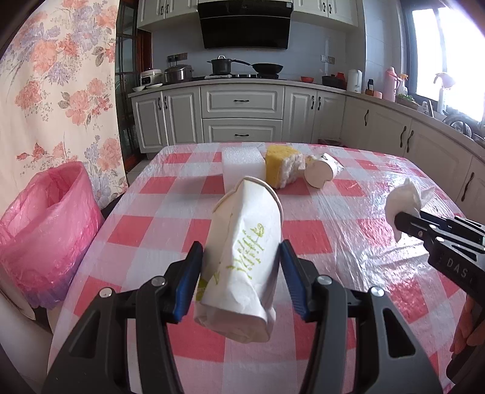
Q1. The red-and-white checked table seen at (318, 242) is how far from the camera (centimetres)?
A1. about 20.3 centimetres

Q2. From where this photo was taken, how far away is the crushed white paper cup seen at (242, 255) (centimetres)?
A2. about 8.9 centimetres

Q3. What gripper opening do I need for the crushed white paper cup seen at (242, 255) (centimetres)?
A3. about 4.4 centimetres

